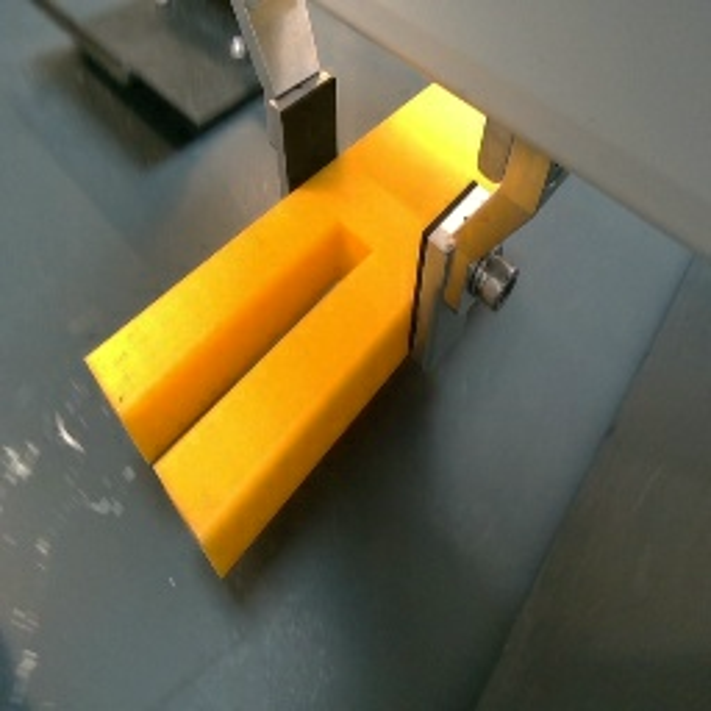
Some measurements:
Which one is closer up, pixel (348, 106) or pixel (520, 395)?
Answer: Should be pixel (520, 395).
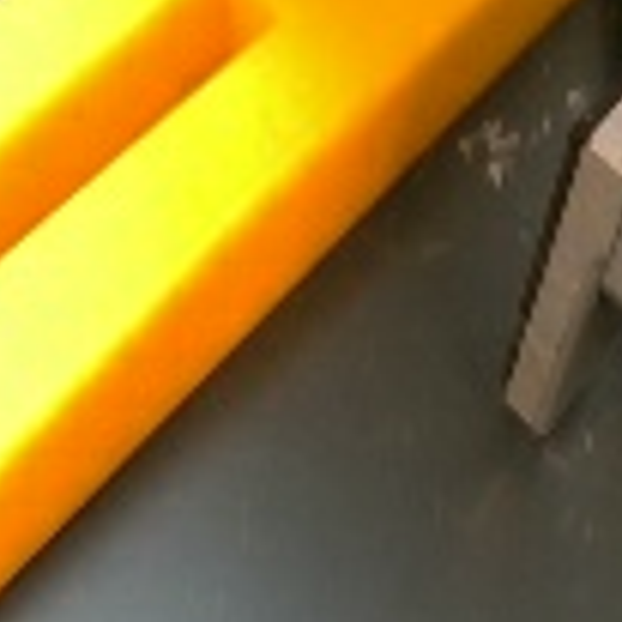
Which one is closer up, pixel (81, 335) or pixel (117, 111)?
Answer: Should be pixel (81, 335).
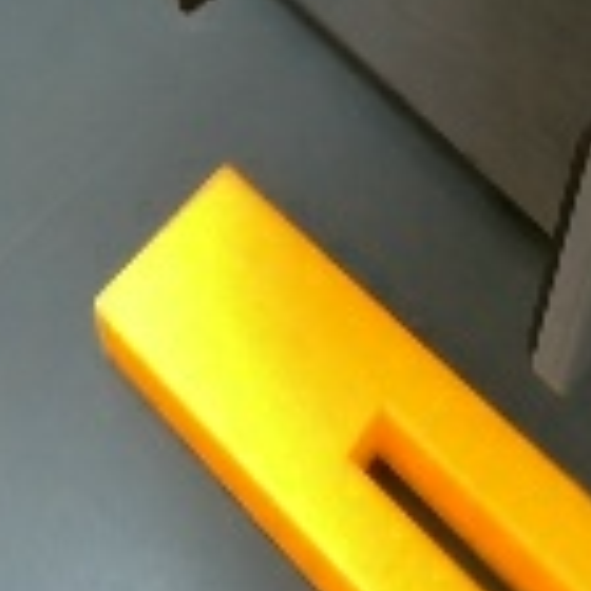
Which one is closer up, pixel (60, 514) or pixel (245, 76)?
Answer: Should be pixel (60, 514).
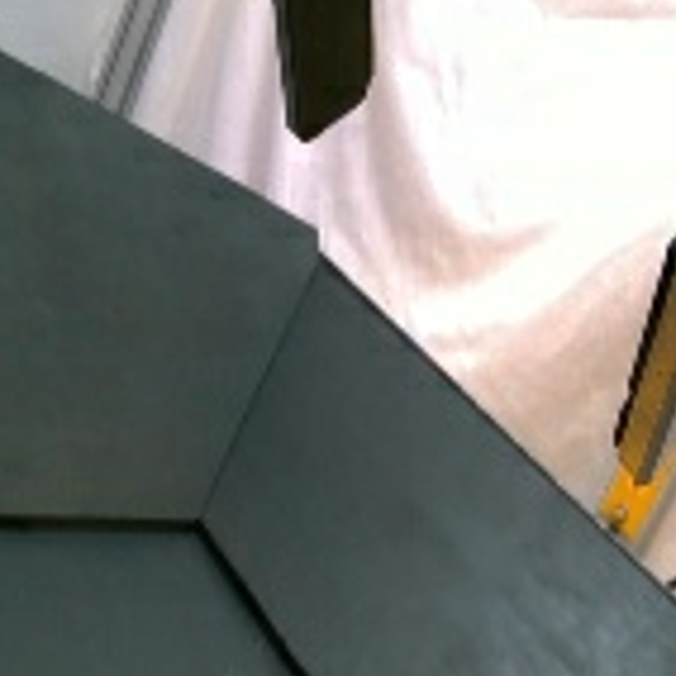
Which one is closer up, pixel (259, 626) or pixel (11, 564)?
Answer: Should be pixel (11, 564).
